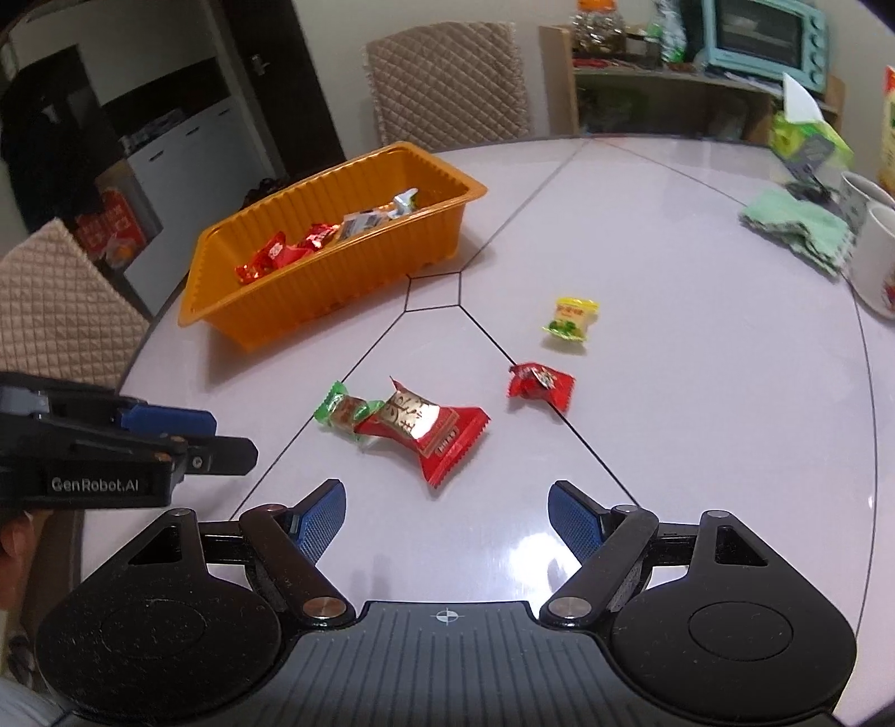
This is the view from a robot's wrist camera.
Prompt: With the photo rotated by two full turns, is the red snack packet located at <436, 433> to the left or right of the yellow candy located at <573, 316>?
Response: left

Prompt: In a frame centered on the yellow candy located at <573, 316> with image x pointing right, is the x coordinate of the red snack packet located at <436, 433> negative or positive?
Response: negative

